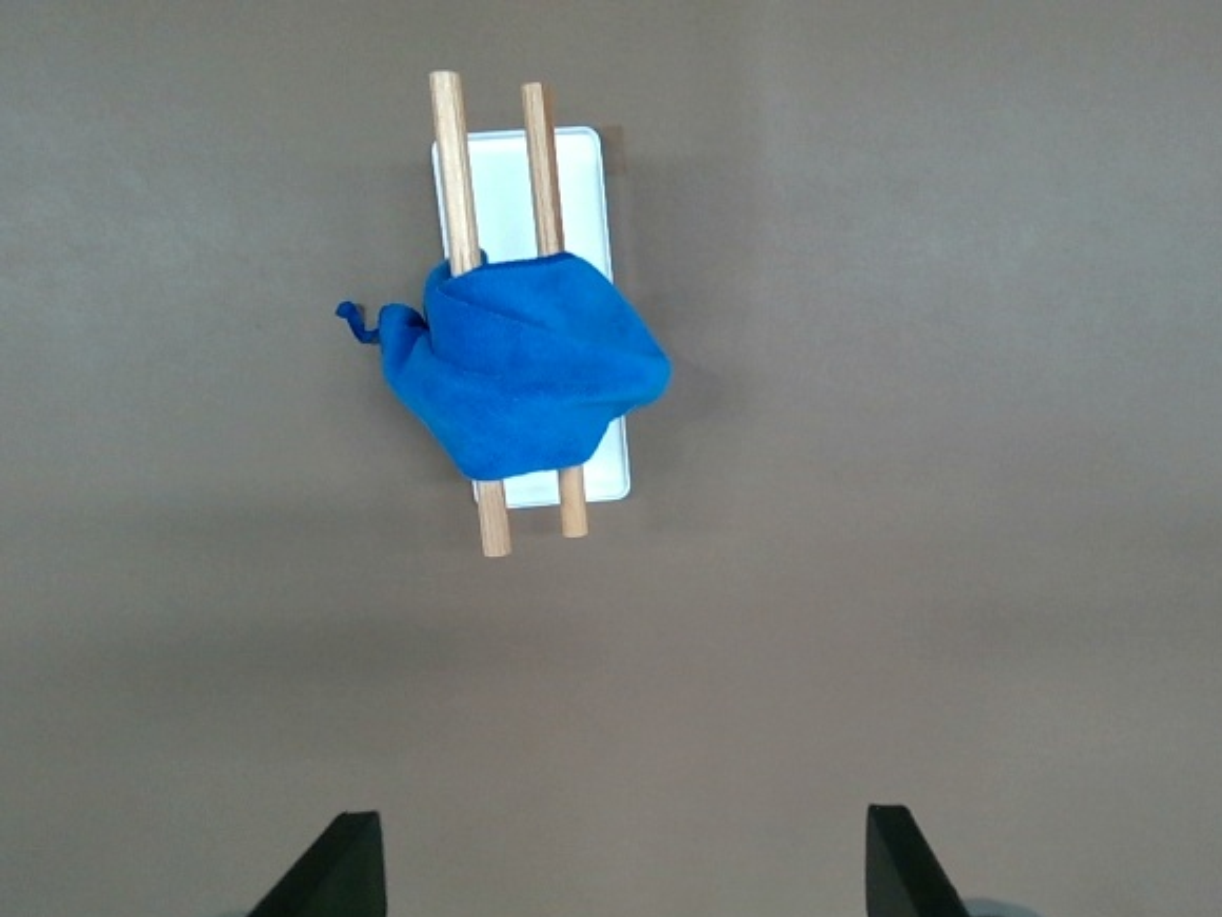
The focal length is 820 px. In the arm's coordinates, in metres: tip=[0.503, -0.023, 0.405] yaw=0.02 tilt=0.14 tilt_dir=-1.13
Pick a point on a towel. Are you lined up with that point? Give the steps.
Towel: at (527, 357)
Going straight down, the gripper lands at: (631, 482)
Offset right in the image ~ -0.049 m
Offset up in the image ~ 0.087 m
Image right, in the arm's axes = (cos(yaw), sin(yaw)) = (cos(0.02), sin(0.02)) = (1.000, 0.020)
Image up, in the arm's axes = (-sin(yaw), cos(yaw)) = (-0.020, 1.000)
Move = offset right * image right + offset up * image up = -0.049 * (1.000, 0.020) + 0.087 * (-0.020, 1.000) = (-0.051, 0.086) m
Goal = tip + move = (0.503, -0.023) + (-0.051, 0.086) = (0.452, 0.063) m
Distance to move = sqrt((-0.051)**2 + 0.086**2) = 0.100 m
Lined up (within 0.02 m)? 0.100 >= 0.02, so no
